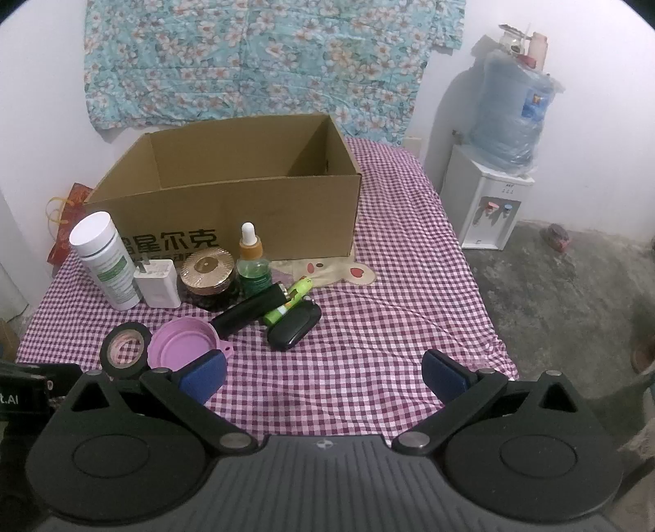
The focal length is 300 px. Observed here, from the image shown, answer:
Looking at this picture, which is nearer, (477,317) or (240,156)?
(477,317)

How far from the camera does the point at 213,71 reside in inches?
31.02

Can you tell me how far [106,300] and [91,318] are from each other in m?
0.030

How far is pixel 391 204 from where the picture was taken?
1.472ft

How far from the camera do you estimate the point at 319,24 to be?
2.307ft

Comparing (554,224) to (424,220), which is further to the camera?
(554,224)

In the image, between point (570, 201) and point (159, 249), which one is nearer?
point (159, 249)

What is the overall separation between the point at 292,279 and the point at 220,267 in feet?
0.267

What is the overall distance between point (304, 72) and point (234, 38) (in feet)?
0.858

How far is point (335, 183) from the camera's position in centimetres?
28.4

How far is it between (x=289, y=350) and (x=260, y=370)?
0.032m

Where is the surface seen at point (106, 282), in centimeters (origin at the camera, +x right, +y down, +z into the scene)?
(-22.2, 0.3, 25.3)

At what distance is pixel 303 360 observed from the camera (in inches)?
10.44

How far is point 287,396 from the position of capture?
0.241m

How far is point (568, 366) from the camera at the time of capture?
2.526 ft

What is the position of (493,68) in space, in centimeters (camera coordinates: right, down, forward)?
(53.5, -67.3, 69.5)

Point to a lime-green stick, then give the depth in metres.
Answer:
[289,305], 0.295 metres

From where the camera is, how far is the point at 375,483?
1.76 inches
